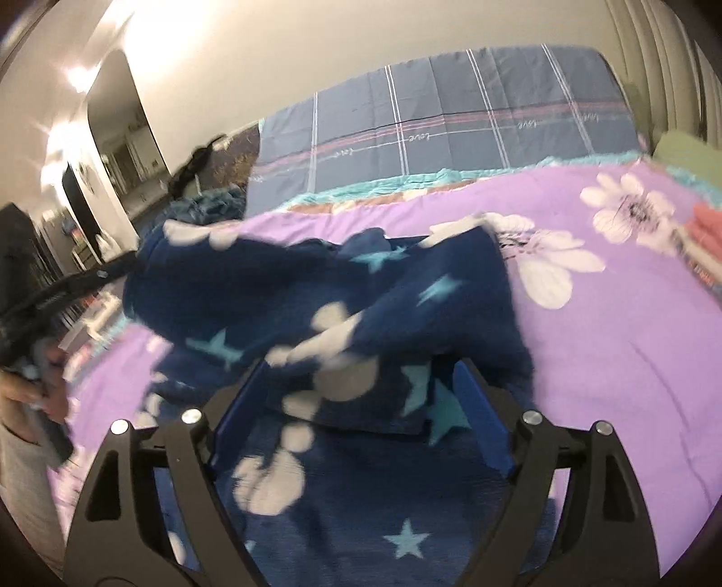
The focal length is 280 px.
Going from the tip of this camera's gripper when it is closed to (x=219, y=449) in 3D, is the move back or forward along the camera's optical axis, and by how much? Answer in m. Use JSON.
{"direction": "back", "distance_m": 0.065}

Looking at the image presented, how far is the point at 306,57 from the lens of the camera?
0.893 metres

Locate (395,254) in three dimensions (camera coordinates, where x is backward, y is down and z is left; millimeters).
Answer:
(-302, -35, -35)

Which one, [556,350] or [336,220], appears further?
[336,220]

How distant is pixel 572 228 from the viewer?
0.344 metres

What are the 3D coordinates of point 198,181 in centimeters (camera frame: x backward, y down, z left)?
(-119.0, -54.8, 86.1)

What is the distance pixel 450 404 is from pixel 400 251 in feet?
0.585

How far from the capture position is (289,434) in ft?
0.626

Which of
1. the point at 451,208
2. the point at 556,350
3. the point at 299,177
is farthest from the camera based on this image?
the point at 299,177

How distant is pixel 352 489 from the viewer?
143mm

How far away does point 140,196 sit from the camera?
2645 millimetres

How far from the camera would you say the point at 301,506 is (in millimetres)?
137

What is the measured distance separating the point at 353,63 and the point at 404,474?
1.270 metres

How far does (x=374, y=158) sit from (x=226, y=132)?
3.226 ft

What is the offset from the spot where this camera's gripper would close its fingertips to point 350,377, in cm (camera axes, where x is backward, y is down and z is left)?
(-7.1, 3.2, 1.0)

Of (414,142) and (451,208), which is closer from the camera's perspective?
(451,208)

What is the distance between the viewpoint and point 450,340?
177 mm

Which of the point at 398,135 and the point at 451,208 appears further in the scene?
the point at 398,135

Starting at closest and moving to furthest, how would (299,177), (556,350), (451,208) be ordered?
(556,350)
(451,208)
(299,177)

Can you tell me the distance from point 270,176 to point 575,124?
43.05 inches

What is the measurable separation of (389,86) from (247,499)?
1081mm

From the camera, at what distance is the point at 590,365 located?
0.481ft

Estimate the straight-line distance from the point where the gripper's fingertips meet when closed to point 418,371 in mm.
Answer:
78

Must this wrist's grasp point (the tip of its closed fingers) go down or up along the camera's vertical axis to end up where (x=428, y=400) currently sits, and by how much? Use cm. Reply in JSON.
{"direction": "down", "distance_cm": 4.5}

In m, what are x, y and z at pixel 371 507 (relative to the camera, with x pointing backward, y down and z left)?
(-0.129, 0.134, -0.005)

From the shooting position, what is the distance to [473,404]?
0.093 metres

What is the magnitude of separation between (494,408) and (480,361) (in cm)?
10.2
